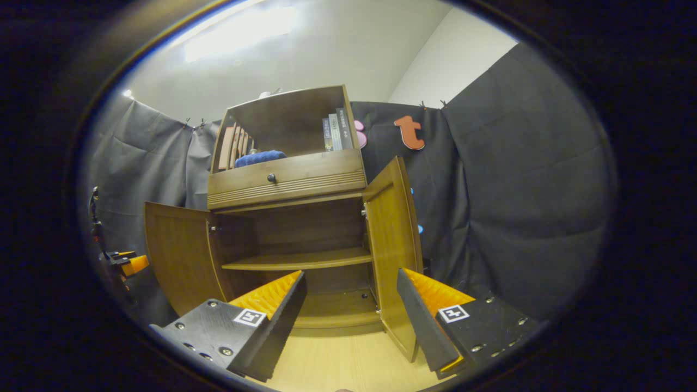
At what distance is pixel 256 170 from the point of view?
0.513 m

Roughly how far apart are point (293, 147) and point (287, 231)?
0.531m

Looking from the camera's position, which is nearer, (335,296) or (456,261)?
(335,296)

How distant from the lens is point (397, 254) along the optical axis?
29.2 cm

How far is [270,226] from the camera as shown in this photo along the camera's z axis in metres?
0.821

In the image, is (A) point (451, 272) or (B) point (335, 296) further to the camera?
(A) point (451, 272)

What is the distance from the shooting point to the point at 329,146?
667 millimetres

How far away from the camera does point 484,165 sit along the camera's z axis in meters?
0.793

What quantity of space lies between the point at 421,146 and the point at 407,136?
116mm

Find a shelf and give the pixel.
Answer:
(299, 260)

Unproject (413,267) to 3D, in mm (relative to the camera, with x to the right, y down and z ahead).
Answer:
(94, 111, 228)

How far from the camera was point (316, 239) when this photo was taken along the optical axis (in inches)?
32.89

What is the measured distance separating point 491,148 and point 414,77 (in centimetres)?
149.4

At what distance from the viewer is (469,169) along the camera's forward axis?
3.010ft

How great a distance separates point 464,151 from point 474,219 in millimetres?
513

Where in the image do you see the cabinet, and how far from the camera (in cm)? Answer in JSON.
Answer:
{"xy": [285, 179], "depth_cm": 51.1}

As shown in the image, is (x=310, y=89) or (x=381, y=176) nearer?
(x=381, y=176)

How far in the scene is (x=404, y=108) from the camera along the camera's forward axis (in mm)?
1063

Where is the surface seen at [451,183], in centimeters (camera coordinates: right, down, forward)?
(63.8, -12.0, 95.8)
